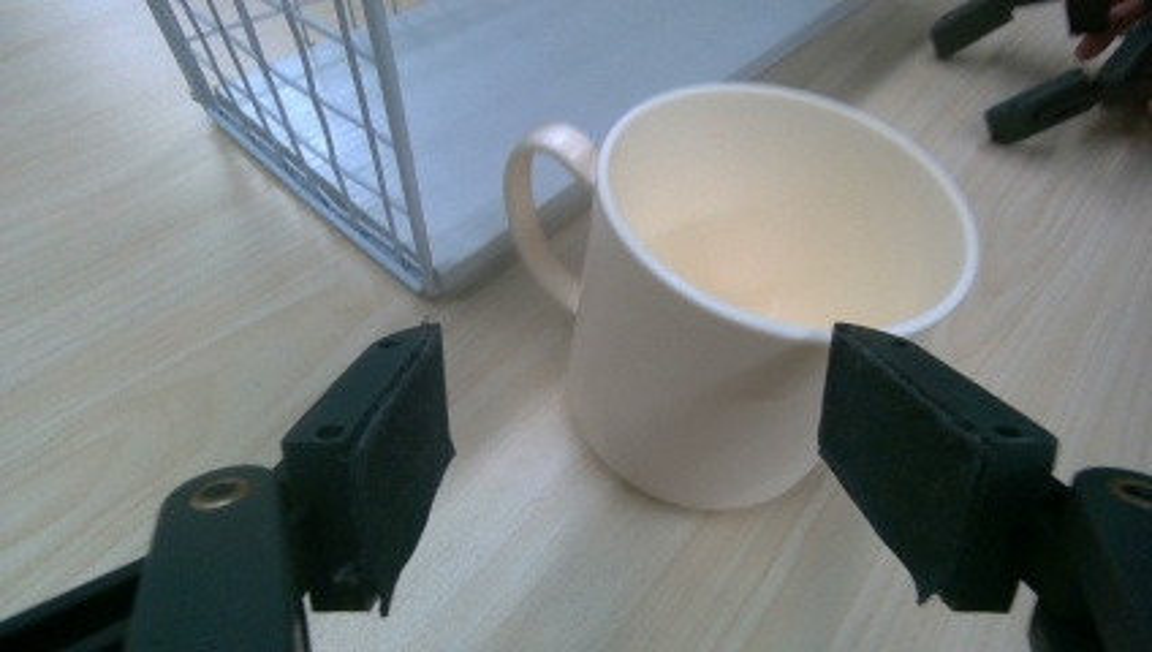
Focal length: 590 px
Operator: Let's figure out how wide the cream mug is.
a. 10 centimeters
b. 6 centimeters
c. 16 centimeters
Robot: a
Operator: Let me know the depth of the handle.
a. 15 centimeters
b. 65 centimeters
c. 31 centimeters
Robot: a
Operator: Can you tell how far the cream mug is from the camera?
a. 32 centimeters
b. 57 centimeters
c. 18 centimeters
Robot: c
Operator: Now find how far the handle at (558, 142) is from the cream mug at (781, 221).
a. 16 centimeters
b. 7 centimeters
Robot: b
